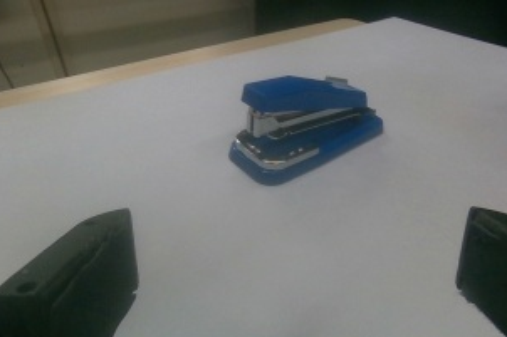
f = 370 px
- the blue stapler at (x=311, y=119) grip opening (meters): 0.070
- the blue stapler at (x=311, y=119) len (meters): 0.112
- distance from camera to the blue stapler at (x=311, y=119) (meters): 0.280
